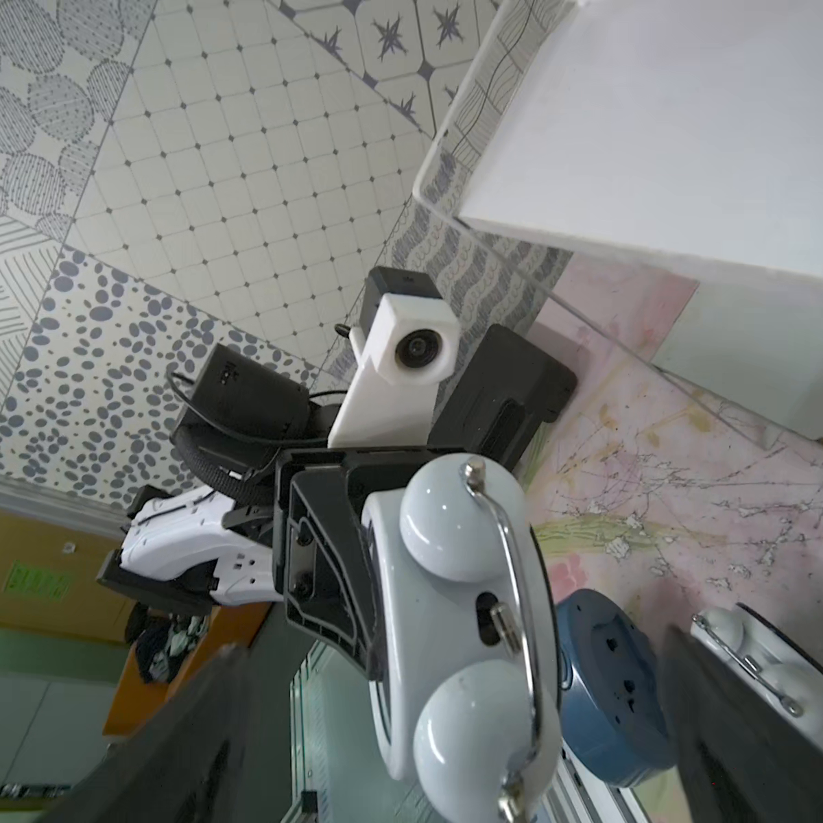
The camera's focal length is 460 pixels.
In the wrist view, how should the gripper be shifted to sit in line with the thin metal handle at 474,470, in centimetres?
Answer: right by 0.5 centimeters, up by 1.5 centimeters
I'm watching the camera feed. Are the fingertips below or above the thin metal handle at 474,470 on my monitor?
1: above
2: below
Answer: 2
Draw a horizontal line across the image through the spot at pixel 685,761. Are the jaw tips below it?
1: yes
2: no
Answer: 2
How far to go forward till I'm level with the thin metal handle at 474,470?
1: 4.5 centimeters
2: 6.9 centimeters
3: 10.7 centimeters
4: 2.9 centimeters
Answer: 1
